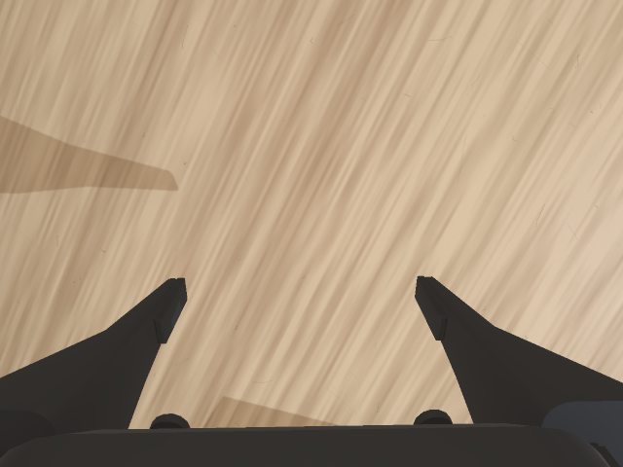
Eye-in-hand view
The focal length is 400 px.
Q: Distance of the spot at pixel <469, 78> from the lens, in inches?
A: 6.6 in
Q: At what distance from the camera does the spot at pixel <284, 111> appear, in inches?
A: 7.0 in
Q: Taking 3.3 in as the threshold, is the spot at pixel <608, 128> beyond it from the camera? True or false?
A: True
Q: For this image, is the spot at pixel <285, 94> less than 4 in away from the camera? True or false?
A: False
Q: How far off is the spot at pixel <122, 220> from whoever took this picture, in inches?
A: 7.5 in
Q: What's the depth of the spot at pixel <192, 26> in this frame, in inches?
A: 6.9 in
Q: please estimate depth for the spot at pixel <295, 328>
I need it in inches.
A: 7.4 in
